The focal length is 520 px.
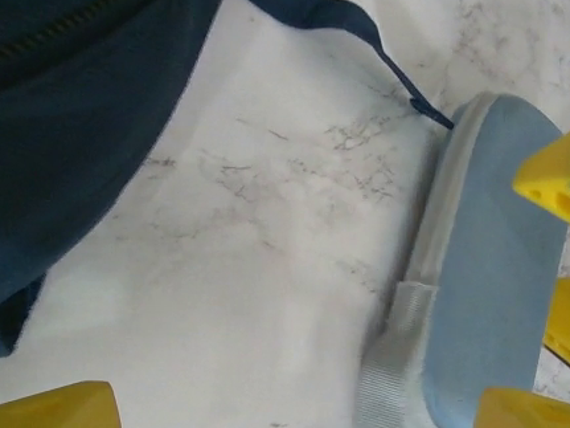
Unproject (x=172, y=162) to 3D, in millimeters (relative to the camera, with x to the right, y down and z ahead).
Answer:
(-39, -17, 180)

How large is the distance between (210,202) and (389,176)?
0.104m

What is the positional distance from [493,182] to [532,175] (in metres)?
0.044

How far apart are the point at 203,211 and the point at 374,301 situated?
9.6 centimetres

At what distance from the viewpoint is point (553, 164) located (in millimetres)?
196

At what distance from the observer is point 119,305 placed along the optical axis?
159 mm

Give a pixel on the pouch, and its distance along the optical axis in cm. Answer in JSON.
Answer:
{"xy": [493, 278], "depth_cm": 23.6}

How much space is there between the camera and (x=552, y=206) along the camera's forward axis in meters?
0.198

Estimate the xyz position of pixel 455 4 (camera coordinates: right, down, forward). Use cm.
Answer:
(10.4, -12.7, 32.2)

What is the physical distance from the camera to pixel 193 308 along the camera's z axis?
17.6 cm

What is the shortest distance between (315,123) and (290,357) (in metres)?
0.099

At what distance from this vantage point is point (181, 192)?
180 mm

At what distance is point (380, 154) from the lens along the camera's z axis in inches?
9.97

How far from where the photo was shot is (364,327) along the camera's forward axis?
22.8 cm

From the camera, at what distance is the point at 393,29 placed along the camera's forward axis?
27.6 centimetres

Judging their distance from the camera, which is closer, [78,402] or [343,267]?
[78,402]

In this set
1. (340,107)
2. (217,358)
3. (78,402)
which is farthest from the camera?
(340,107)

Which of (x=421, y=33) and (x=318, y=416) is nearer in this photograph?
(x=318, y=416)
